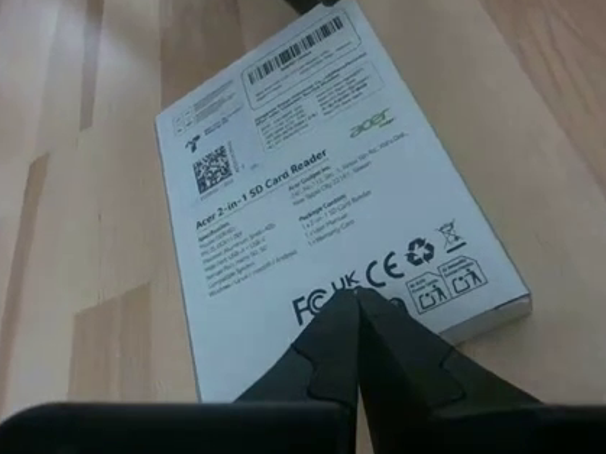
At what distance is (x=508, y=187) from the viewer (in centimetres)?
12.0

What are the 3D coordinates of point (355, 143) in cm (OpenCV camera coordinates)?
(1.3, -2.1, 12.0)

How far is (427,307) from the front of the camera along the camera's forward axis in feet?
0.31

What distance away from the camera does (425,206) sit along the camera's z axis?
10.3cm

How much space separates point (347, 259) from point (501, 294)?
1.32 inches

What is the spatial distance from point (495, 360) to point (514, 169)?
0.165 ft

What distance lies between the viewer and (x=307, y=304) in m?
0.11

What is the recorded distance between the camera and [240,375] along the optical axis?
0.355 feet

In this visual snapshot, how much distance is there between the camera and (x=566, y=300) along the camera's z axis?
104 millimetres

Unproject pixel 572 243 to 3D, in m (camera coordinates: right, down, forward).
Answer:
(0.063, 0.004, 0.108)

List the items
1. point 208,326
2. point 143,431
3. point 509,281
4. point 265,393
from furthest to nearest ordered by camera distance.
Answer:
point 208,326 > point 509,281 > point 265,393 > point 143,431

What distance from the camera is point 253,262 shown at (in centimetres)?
11.8

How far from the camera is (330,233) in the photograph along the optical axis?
11.1 centimetres

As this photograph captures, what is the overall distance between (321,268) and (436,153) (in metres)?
0.04

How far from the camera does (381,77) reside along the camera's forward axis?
125 mm

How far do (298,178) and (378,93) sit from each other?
3.1cm

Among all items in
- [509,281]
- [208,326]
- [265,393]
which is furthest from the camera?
[208,326]

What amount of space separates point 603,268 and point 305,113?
0.08 meters

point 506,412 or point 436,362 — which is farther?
point 436,362

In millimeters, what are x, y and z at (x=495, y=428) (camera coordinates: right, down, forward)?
(18, 18, 42)

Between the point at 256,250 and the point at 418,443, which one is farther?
the point at 256,250

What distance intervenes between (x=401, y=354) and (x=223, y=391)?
0.172ft

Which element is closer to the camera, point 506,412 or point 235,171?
point 506,412
